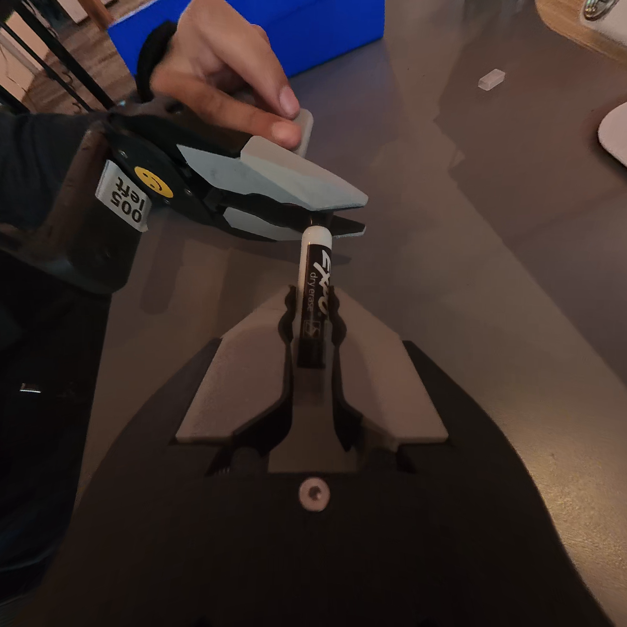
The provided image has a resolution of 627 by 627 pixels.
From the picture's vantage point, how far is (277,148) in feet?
0.419

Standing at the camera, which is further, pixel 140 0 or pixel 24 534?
pixel 140 0

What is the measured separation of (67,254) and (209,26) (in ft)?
0.448

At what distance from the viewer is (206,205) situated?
0.182 metres

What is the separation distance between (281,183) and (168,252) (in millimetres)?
193

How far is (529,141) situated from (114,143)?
27.8 cm

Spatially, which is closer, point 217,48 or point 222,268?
point 217,48

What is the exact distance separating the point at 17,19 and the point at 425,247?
5.462 metres

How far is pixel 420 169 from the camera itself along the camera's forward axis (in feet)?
0.696

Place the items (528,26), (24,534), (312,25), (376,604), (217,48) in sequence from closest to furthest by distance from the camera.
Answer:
(376,604) < (217,48) < (528,26) < (312,25) < (24,534)

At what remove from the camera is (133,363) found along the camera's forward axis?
0.752 ft

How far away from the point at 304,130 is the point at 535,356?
176 mm

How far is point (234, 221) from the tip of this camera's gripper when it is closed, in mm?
85

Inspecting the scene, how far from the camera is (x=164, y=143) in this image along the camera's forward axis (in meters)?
0.142

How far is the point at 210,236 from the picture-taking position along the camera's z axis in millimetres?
260

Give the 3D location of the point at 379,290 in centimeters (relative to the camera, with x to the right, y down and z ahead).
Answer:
(4.7, -1.6, 18.5)

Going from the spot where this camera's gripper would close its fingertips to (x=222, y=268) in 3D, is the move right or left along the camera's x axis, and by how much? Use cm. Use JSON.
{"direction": "left", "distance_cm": 8.2}

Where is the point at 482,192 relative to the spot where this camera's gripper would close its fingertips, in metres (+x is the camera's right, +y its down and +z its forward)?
(0.122, -0.072, 0.036)

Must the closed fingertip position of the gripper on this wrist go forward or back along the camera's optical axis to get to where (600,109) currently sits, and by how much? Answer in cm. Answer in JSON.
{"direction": "forward", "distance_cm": 3.1}

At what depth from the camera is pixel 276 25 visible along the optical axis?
27.0cm

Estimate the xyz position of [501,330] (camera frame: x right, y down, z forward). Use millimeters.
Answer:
(109, 10, 153)

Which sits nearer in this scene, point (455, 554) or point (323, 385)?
point (455, 554)

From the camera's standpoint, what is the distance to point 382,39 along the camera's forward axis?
291 mm

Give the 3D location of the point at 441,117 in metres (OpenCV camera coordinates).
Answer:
(0.109, -0.168, 0.225)

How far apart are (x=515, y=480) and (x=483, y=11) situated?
0.407 m

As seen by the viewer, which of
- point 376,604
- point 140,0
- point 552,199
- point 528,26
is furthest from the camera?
point 140,0

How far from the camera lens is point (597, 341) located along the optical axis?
0.138 meters
